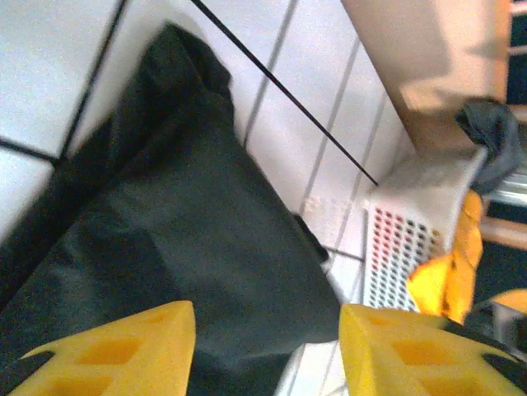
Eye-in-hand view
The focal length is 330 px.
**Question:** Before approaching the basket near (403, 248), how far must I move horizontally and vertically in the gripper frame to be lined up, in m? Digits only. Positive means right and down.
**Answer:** (0.161, 0.145)

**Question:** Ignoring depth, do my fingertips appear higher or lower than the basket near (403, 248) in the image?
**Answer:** lower

